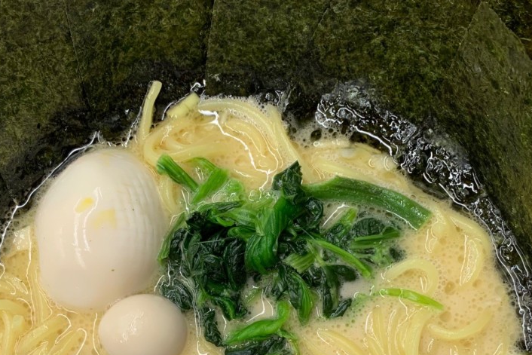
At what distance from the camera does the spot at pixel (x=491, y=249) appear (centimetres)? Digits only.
32.0
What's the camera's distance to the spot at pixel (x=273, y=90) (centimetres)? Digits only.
34.4
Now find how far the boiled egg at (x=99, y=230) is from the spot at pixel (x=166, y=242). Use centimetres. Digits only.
2.6
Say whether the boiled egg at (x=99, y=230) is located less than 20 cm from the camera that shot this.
no
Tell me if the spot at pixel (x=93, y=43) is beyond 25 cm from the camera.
yes
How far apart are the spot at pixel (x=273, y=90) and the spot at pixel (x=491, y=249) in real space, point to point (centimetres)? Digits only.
9.6
